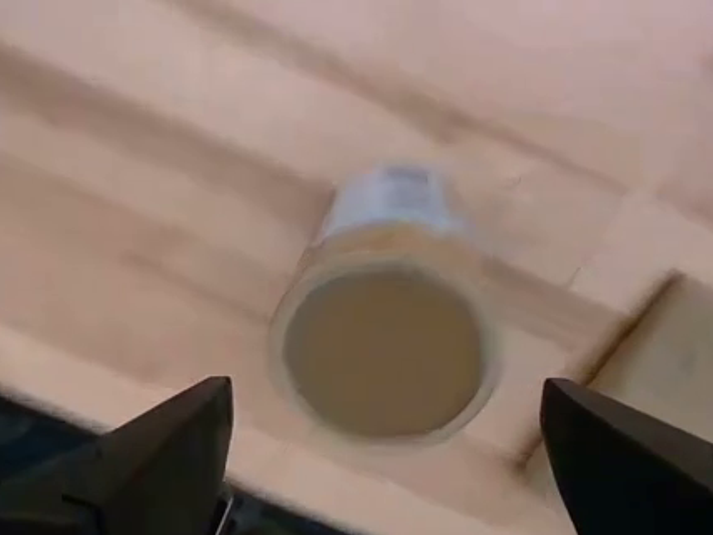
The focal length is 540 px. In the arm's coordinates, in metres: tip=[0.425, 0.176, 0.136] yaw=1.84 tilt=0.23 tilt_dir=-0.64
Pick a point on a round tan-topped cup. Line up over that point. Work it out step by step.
Round tan-topped cup: at (383, 340)
Going straight down, the gripper lands at: (398, 328)
Gap right in the picture ≈ -0.004 m
Gap up in the picture ≈ -0.003 m
Picture right, in the arm's axes = (cos(yaw), sin(yaw)) = (cos(1.84), sin(1.84)) = (-0.266, 0.964)
Picture up, in the arm's axes = (-sin(yaw), cos(yaw)) = (-0.964, -0.266)
Move = gap right * picture right + gap up * picture up = -0.004 * (-0.266, 0.964) + (-0.003) * (-0.964, -0.266) = (0.004, -0.003) m
New position = tip + move = (0.425, 0.176) + (0.004, -0.003) = (0.429, 0.173) m
Length of the move = sqrt(0.004^2 + (-0.003)^2) = 0.005 m
Lined up to begin with (within 0.02 m)? 0.005 < 0.02, so yes
